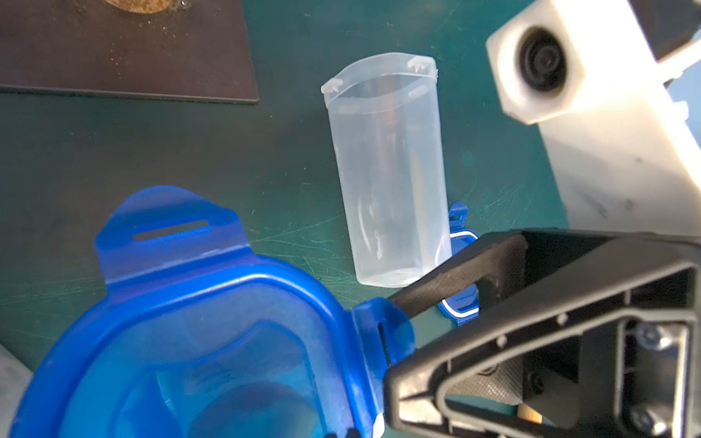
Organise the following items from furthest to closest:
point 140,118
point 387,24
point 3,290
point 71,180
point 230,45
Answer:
point 387,24
point 230,45
point 140,118
point 71,180
point 3,290

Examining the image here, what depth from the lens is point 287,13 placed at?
0.886 ft

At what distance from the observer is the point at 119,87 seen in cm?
20.0

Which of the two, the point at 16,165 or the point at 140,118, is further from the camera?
the point at 140,118

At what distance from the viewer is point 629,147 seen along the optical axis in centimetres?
10.4

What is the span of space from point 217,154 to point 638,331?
0.727 feet

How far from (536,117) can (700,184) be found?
4.6 cm

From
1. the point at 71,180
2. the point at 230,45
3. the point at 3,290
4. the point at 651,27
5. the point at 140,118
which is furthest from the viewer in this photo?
the point at 230,45

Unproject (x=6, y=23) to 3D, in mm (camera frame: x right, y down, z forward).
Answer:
(-175, -93, 177)

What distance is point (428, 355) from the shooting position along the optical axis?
10.8 cm

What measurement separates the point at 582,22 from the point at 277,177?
189 mm

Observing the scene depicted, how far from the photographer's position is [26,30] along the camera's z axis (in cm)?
18.1

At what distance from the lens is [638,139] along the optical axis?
0.101 m

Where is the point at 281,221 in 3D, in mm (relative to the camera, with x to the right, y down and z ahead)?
(-49, 3, 242)

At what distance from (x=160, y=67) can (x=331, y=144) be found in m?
0.122

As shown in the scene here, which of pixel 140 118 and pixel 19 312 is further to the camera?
pixel 140 118

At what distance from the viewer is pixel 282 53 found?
0.262m

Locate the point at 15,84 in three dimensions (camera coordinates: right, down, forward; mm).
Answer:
(-170, -64, 176)

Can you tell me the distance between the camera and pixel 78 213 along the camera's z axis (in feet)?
0.597

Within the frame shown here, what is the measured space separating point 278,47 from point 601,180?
22.4cm

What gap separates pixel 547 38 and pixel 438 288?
0.085 meters

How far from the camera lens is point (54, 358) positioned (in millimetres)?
68
